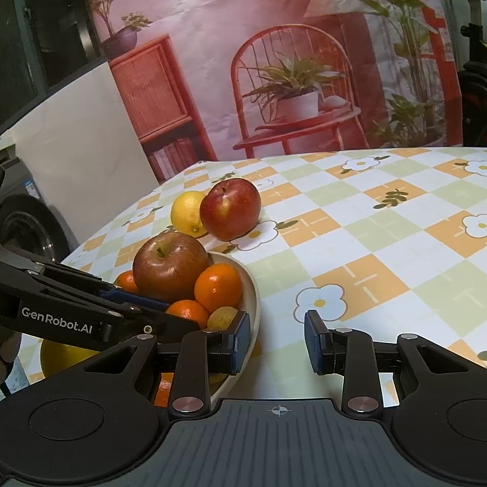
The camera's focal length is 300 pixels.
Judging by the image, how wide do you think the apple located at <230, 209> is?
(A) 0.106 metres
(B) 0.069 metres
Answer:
B
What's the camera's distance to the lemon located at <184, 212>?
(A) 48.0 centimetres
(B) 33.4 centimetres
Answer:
B
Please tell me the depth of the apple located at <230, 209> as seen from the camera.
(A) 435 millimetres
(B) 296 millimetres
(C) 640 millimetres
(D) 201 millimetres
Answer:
B
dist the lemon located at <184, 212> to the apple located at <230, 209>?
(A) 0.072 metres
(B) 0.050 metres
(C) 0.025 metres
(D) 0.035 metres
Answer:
A
